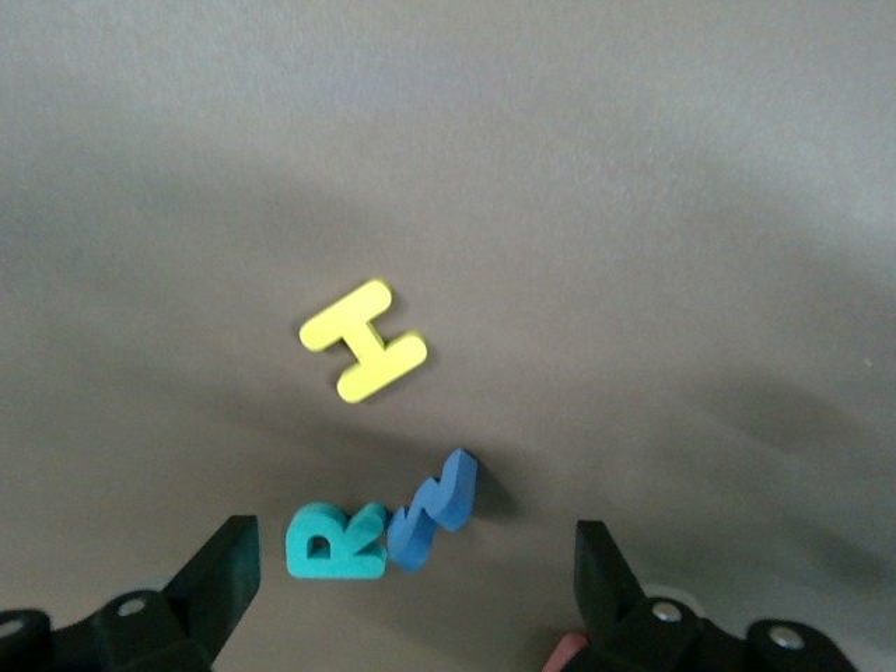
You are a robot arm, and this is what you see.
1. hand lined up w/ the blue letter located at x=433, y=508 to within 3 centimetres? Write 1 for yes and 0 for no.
1
